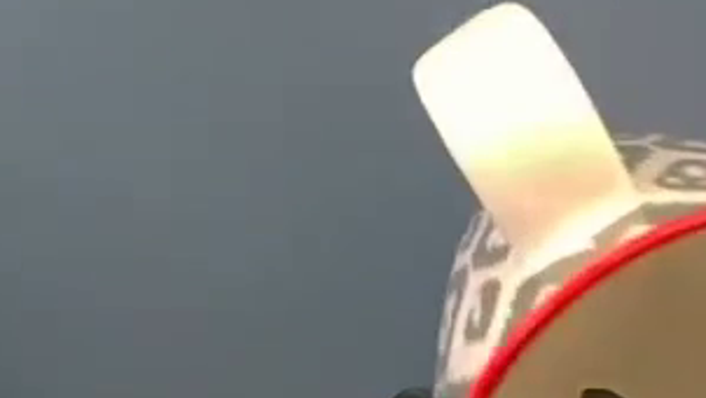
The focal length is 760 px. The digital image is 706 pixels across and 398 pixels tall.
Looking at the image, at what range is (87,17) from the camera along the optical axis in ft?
0.632

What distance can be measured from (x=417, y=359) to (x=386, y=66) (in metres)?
0.083

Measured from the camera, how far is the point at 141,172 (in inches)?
7.96

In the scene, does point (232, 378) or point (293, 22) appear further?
point (232, 378)

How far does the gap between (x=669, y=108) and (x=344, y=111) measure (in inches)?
3.27

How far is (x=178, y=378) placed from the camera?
219mm

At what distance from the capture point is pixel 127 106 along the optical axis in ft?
0.649

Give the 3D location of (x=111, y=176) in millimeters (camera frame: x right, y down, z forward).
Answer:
(-61, -5, 203)

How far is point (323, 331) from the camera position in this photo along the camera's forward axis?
8.32 inches

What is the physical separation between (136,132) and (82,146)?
14mm

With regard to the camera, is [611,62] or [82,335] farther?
[82,335]

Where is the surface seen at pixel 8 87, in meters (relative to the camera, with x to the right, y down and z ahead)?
(-0.083, -0.026, 0.199)

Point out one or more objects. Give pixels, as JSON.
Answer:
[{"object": "white handle", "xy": [508, 104]}]

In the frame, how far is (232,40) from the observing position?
0.192 m

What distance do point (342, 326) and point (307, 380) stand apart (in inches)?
0.79

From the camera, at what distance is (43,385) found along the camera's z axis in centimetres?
22.1

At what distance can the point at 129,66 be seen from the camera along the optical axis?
0.195 metres
